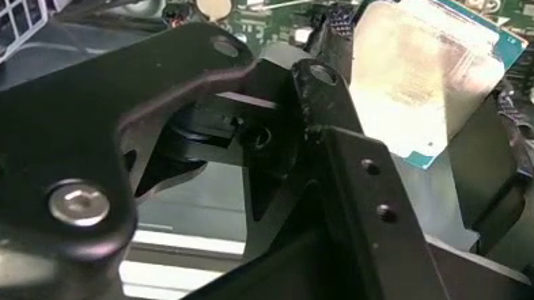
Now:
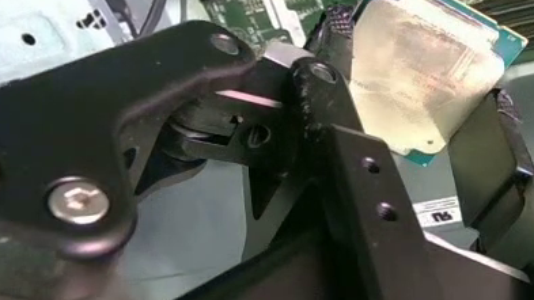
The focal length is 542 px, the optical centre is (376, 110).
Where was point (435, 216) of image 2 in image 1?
hidden
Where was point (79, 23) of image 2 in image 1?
out of view
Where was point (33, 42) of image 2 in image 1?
out of view
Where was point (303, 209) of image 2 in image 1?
on the gripper
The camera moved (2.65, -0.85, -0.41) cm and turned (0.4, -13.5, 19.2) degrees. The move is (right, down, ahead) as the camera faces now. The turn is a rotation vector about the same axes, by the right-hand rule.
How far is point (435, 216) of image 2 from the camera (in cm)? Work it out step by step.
Match in image 1: hidden, so can't triangulate
Estimated depth ≈ 25.5 cm
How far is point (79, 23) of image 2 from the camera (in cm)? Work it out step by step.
Match in image 1: out of view, so can't triangulate
Estimated depth ≈ 23.3 cm
